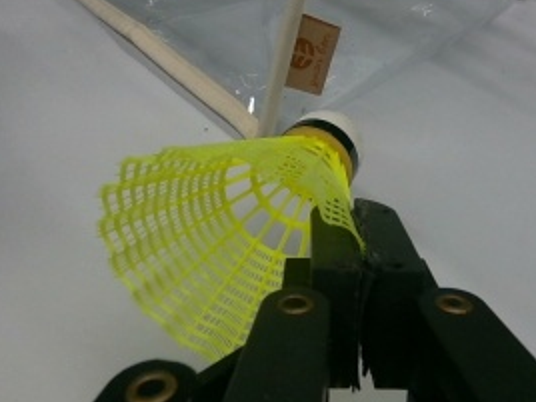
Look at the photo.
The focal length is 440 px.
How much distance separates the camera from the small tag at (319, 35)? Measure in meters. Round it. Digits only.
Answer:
0.18
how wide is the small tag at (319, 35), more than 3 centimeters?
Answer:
nope
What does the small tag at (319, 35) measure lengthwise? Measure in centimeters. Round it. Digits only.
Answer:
3
